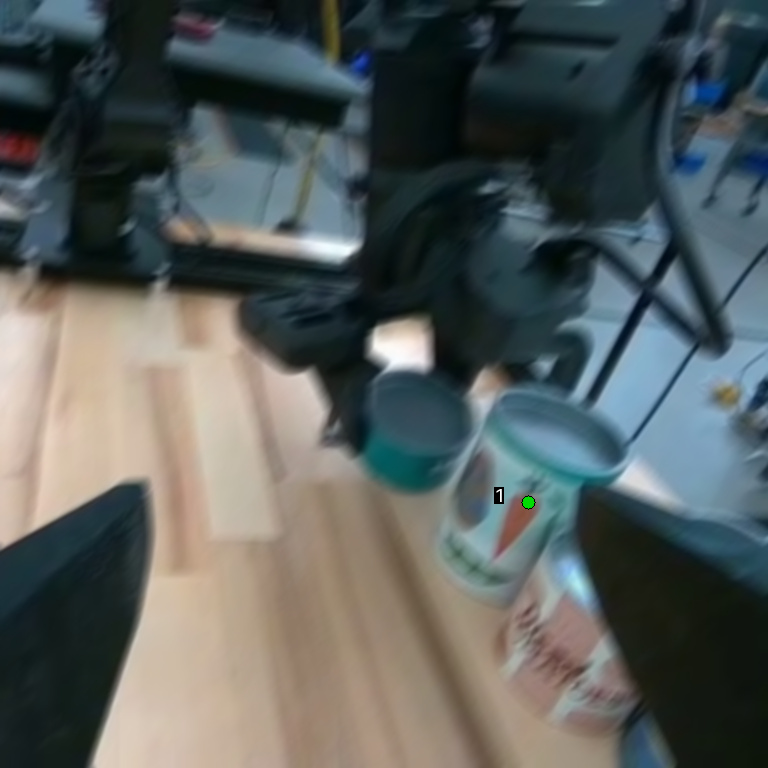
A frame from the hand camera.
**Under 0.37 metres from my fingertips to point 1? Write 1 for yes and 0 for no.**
1

